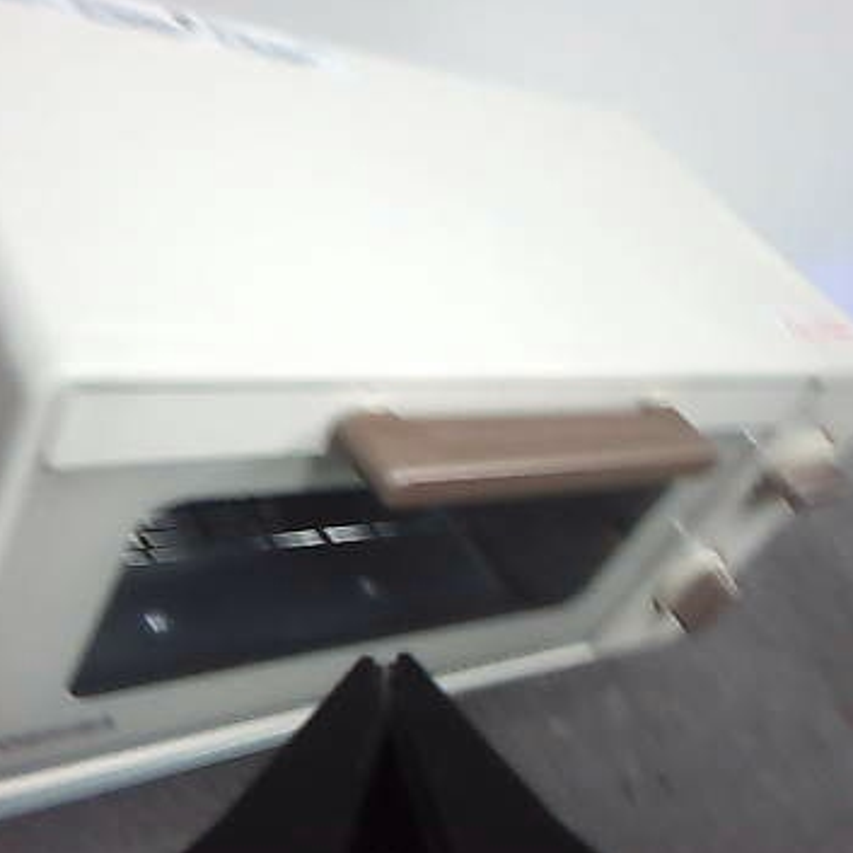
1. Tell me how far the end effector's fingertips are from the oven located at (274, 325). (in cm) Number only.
16.0
